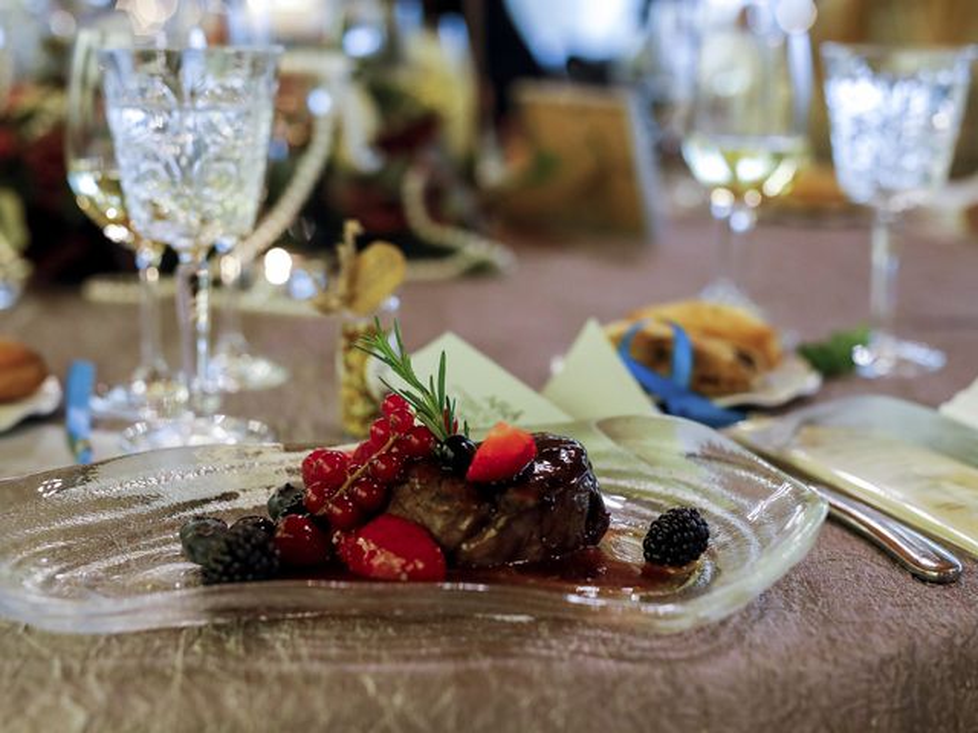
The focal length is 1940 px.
- farthest of the piece of grilled meat and pixel (856, 345): pixel (856, 345)
- farthest of the glass of white wine seen at (113, 222) and the silver knife: the glass of white wine
- the white place card seen at (483, 387) z distance from camera: 856 mm
